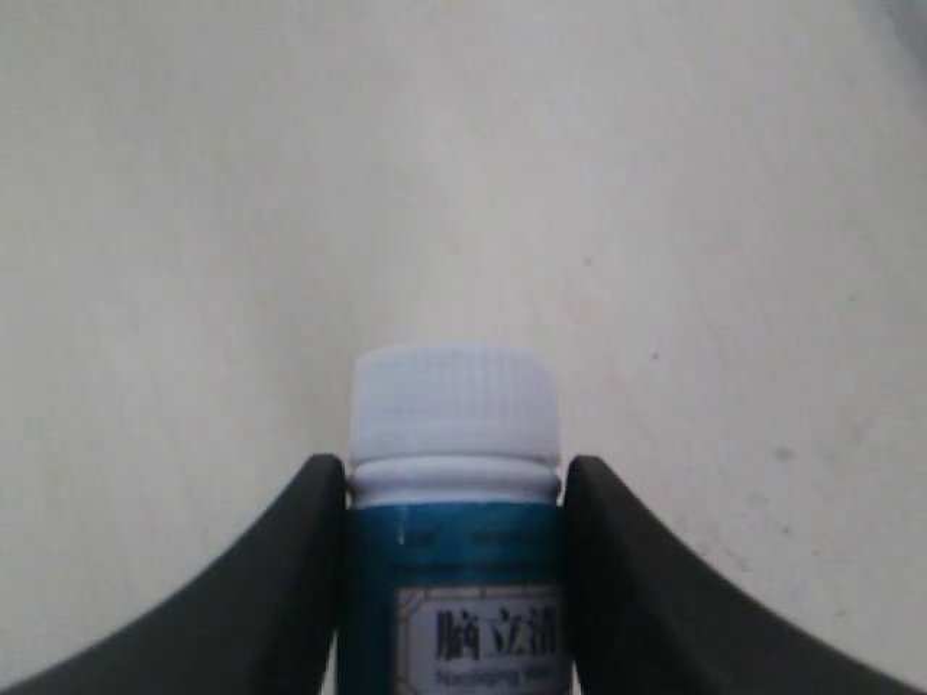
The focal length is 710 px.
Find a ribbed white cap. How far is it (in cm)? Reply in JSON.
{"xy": [429, 398], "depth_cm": 10.1}
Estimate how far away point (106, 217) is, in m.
0.180
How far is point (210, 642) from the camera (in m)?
0.067
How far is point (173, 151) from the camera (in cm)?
18.8
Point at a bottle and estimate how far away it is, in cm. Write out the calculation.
Pixel: (455, 524)
Edges: (349, 519), (561, 519)
Span in pixels = 561 - 349 = 212 px
True span ≈ 3.0 cm
Depth = focal length · true span / span in pixels = 710 · 3.0 / 212 = 10.0 cm
